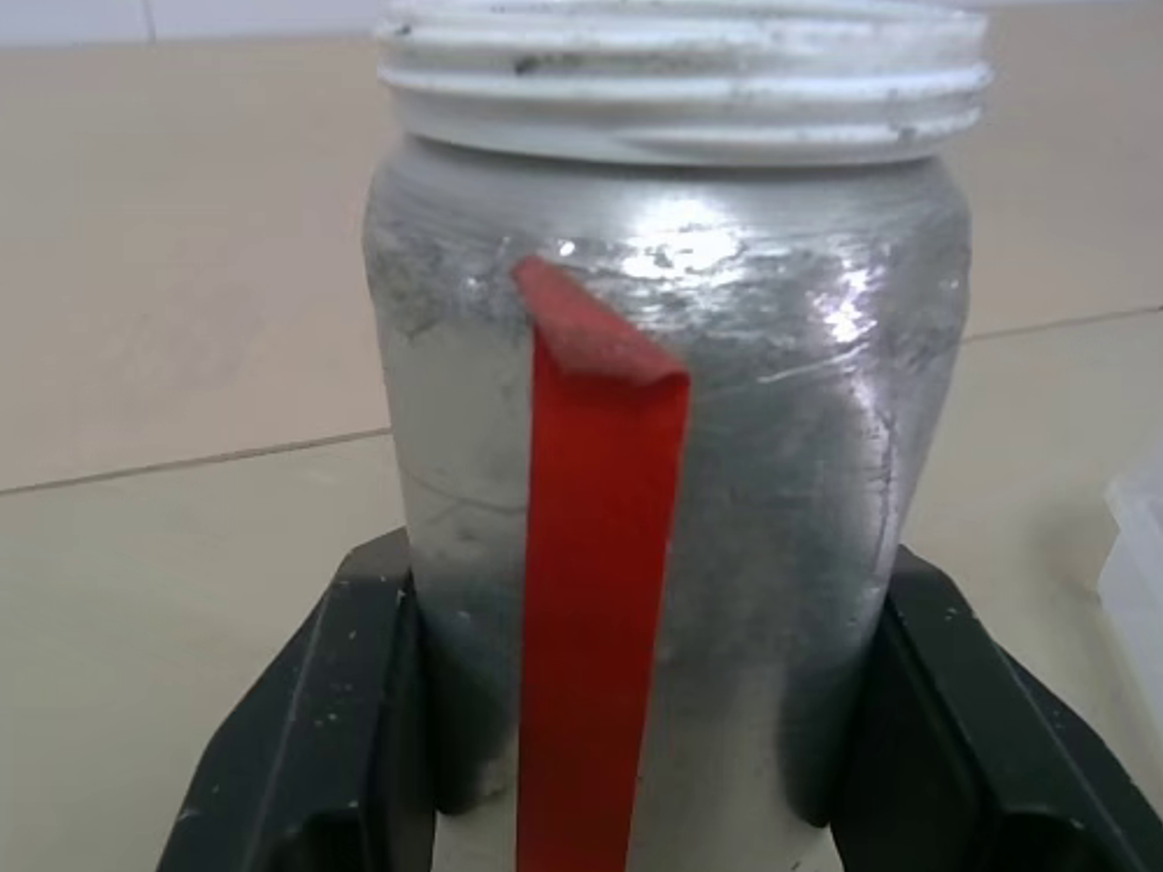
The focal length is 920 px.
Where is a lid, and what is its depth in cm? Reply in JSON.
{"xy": [564, 68], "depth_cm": 5.5}
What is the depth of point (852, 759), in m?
0.08
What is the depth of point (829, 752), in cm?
7.5
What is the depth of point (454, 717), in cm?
7.6
